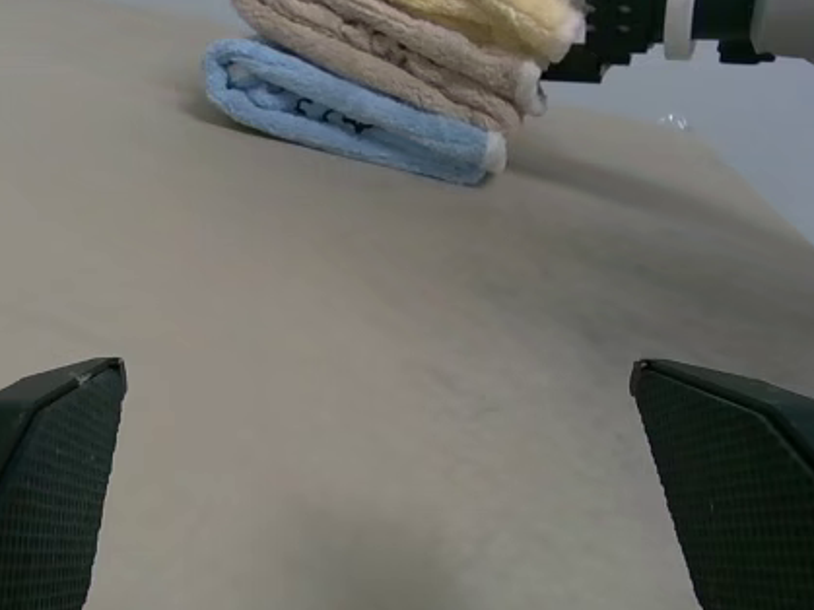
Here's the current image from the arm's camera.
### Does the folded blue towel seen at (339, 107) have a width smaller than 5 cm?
Yep.

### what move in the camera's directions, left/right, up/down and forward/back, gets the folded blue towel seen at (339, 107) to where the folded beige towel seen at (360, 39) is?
Right 0.9 cm, up 2.6 cm, back 1.6 cm.

